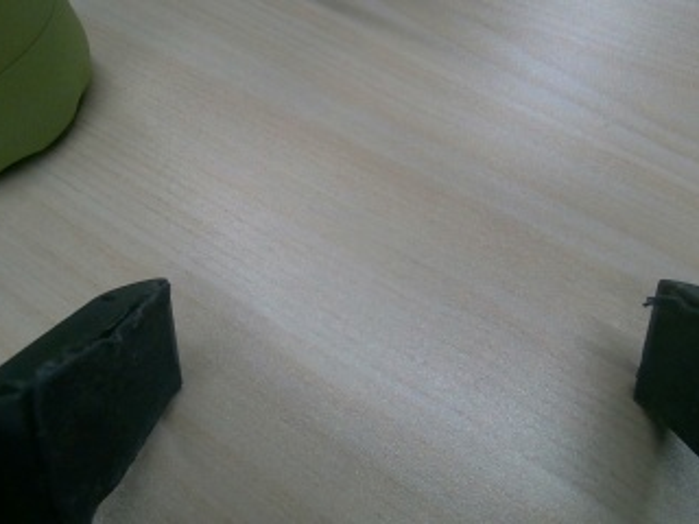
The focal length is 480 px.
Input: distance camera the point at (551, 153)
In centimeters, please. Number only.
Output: 12.4
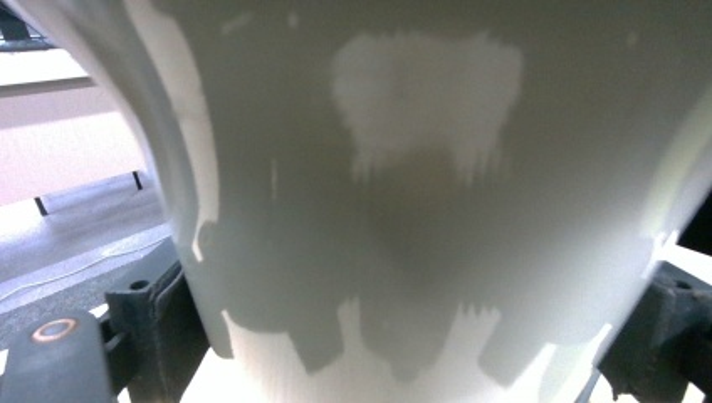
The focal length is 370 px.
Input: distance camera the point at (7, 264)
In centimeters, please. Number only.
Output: 143.1
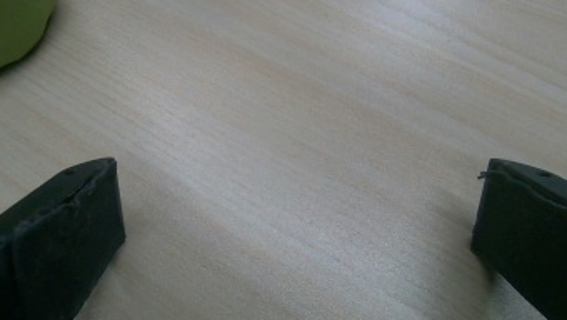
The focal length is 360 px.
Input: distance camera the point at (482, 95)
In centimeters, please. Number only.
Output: 12.2
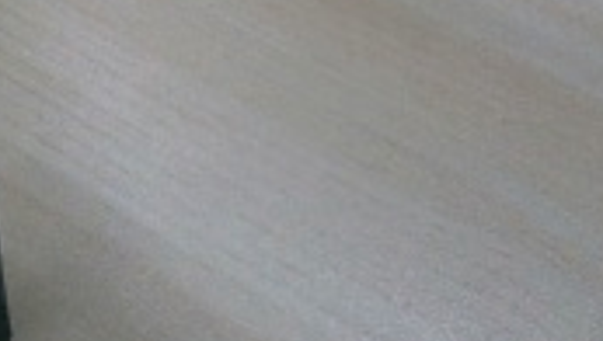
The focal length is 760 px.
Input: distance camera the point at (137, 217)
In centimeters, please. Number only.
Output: 10.5
